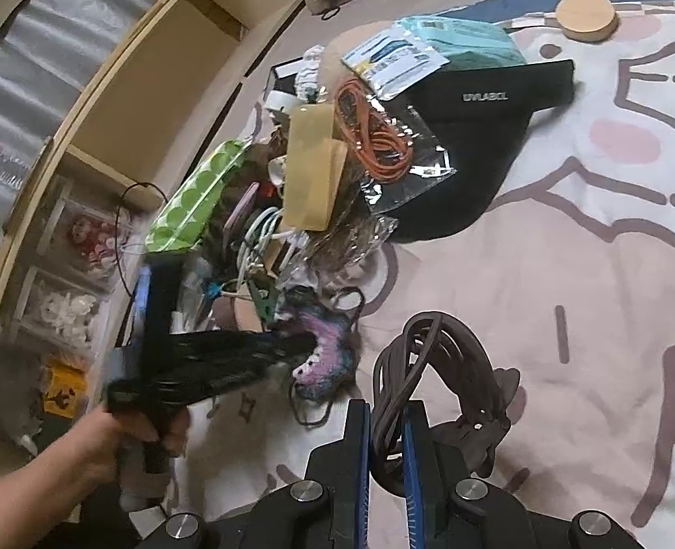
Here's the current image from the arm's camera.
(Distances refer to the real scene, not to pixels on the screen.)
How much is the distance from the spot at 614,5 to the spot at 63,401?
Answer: around 1.132 m
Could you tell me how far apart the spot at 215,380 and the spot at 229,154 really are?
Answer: around 0.291 m
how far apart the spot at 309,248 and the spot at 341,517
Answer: around 0.322 m
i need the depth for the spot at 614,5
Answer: around 0.284 m
